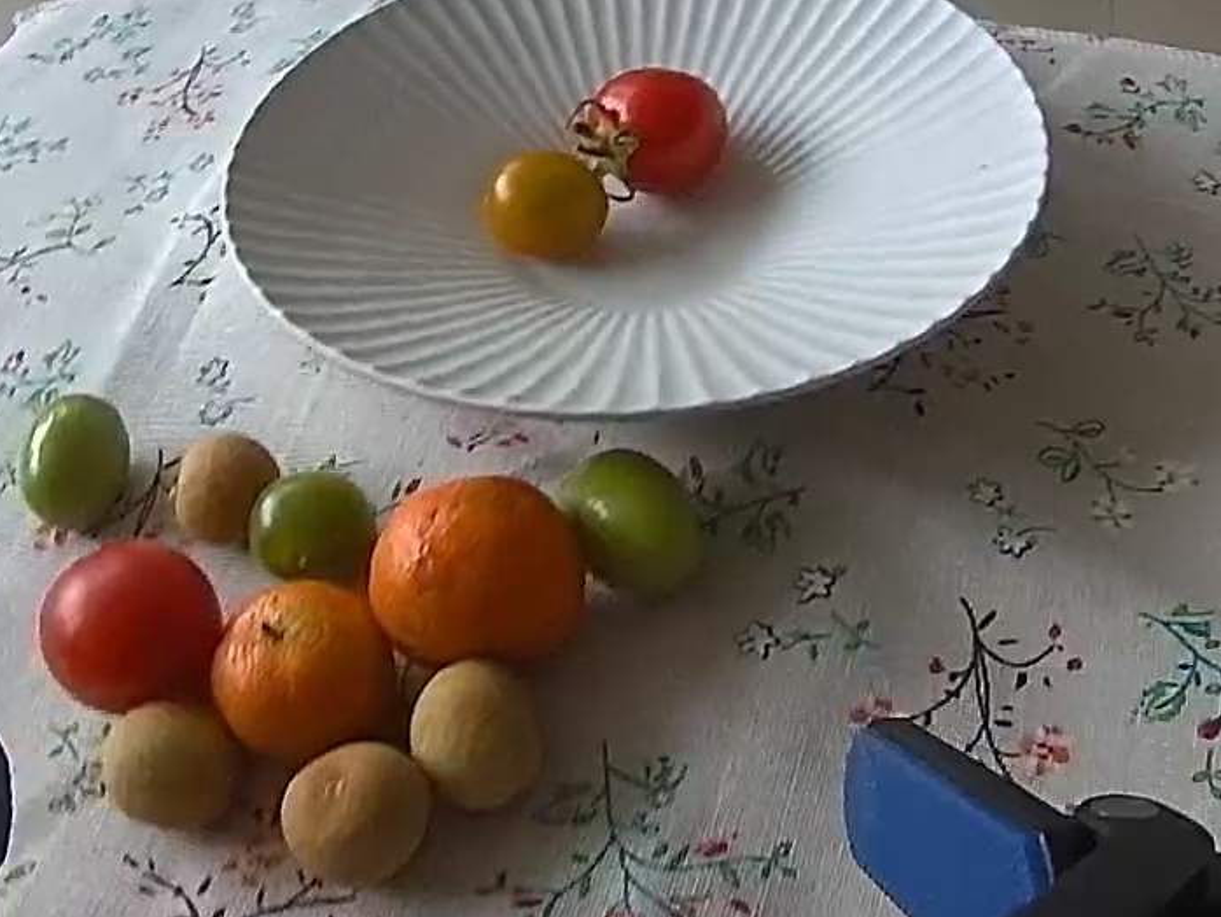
- Gust hitting the white ribbed plate near (889, 144) on its centre-facing side: would it move left or right in the photo?
- Right
- Which direction of camera yaw, right or left, would take the white ribbed plate near (889, 144) farther from the middle of the image?
- Left
